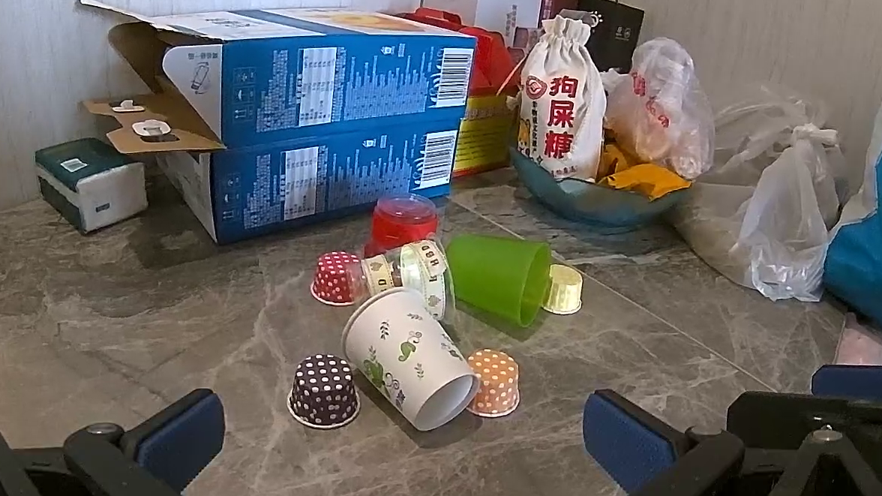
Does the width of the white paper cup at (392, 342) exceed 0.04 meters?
Yes.

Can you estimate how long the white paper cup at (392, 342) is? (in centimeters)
10 centimeters.

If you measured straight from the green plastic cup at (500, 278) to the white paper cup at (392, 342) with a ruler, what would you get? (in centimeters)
13 centimeters.

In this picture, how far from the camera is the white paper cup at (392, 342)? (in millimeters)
360 millimeters.

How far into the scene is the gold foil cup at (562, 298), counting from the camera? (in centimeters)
50 centimeters.

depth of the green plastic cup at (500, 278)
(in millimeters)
454 millimeters.

